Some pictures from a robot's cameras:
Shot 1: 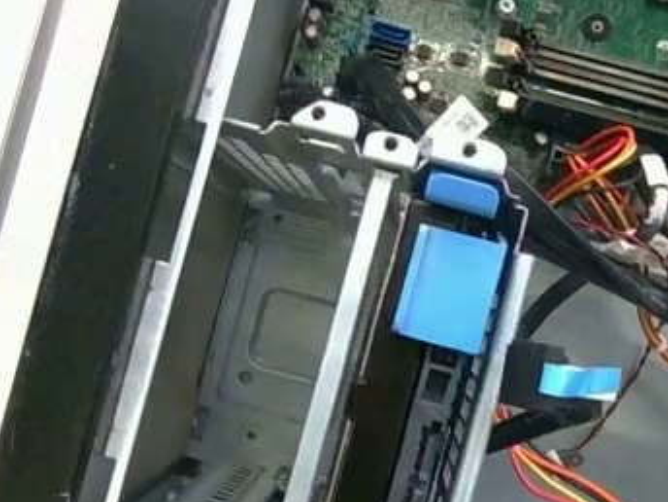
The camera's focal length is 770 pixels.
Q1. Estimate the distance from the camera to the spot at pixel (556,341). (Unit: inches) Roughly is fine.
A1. Depth: 13 in.

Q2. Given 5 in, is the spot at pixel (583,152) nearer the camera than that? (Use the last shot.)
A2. No

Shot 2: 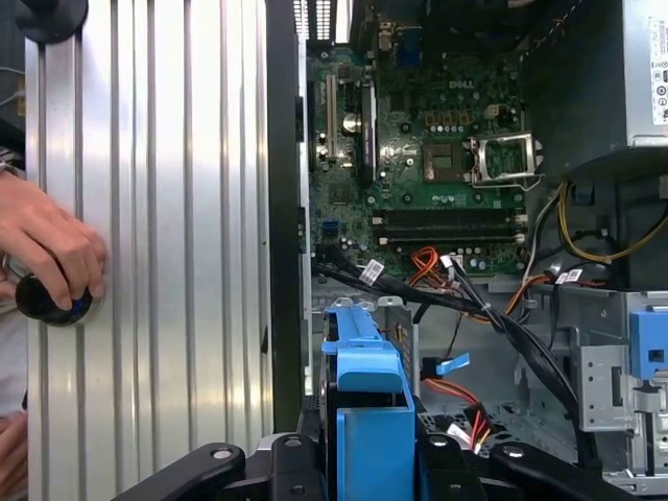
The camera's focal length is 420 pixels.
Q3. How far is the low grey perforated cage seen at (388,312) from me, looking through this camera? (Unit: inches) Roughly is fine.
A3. 12 in.

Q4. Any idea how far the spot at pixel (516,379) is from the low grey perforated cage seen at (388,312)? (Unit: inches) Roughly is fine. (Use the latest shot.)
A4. I'd say 7 in.

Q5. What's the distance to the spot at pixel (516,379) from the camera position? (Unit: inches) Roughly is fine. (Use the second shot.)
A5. Around 15 in.

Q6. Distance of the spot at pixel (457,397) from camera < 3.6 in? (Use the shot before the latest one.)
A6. No

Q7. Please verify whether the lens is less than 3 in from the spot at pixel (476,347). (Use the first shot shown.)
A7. No

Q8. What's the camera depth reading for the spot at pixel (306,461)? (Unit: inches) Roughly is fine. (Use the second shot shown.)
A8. Approximately 4 in.

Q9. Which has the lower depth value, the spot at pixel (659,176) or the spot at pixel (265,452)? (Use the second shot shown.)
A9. The spot at pixel (265,452), I think.

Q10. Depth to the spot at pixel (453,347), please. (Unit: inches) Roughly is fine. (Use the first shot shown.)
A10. It's 7 in away.

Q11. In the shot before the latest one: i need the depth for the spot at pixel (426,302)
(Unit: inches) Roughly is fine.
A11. Approximately 7 in.

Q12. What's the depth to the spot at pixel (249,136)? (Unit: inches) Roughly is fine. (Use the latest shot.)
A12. It's about 18 in away.

